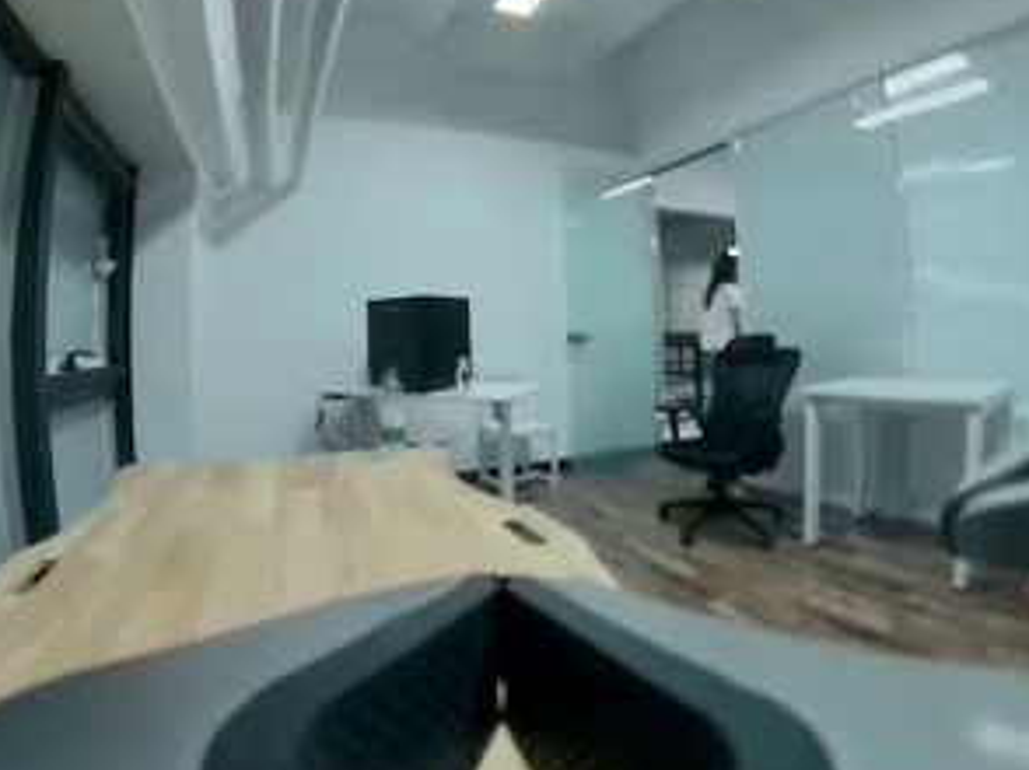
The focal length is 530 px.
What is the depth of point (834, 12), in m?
2.648
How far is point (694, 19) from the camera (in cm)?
370.8
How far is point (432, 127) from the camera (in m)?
3.695
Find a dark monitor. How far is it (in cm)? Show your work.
Position in the image: (418, 337)
Opposite edges: (369, 343), (470, 343)
Apparent size = 470 − 369 = 101 px
True size ≈ 53.9 cm
Depth = focal length × true size ÷ apparent size = 530 × 53.9 ÷ 101 = 282.8 cm
